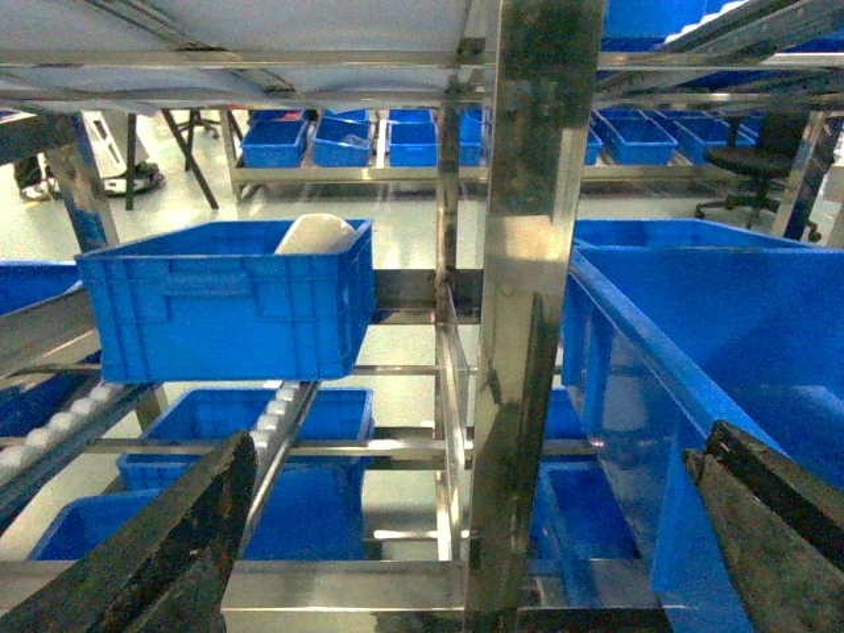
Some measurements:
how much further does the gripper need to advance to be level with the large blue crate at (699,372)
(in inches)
6.6 in along the approach axis.
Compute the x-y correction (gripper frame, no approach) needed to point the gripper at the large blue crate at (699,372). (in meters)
It's 0.138 m right and 0.102 m down.
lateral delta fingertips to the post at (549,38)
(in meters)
I'd say 0.032 m right.
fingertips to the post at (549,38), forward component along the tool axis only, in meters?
0.141 m along the approach axis.
